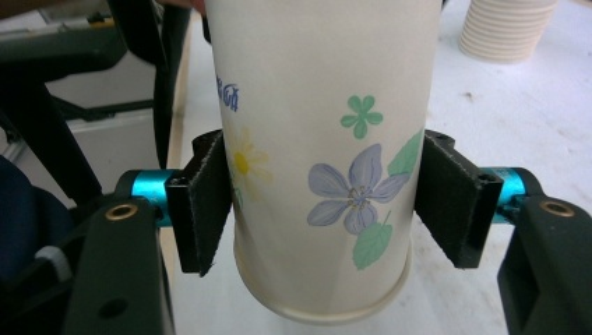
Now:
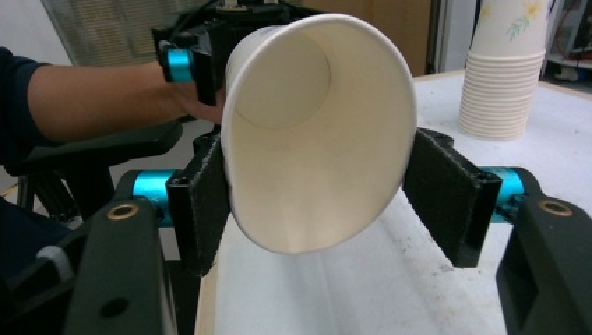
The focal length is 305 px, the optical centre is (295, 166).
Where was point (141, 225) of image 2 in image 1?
on the gripper
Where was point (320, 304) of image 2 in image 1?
hidden
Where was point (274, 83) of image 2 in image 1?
out of view
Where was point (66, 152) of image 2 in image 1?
out of view
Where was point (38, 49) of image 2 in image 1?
out of view
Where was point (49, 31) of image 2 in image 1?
out of view
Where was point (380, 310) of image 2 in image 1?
hidden
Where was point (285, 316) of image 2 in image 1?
hidden
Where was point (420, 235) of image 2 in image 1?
hidden
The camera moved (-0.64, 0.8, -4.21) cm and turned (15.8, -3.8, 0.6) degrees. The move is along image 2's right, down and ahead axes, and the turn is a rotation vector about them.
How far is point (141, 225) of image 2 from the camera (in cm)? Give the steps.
Same point in image 1: it moves with the camera, so can't triangulate
Depth: about 6.2 cm
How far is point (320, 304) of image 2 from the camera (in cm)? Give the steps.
Same point in image 1: hidden, so can't triangulate
Depth: about 20.1 cm
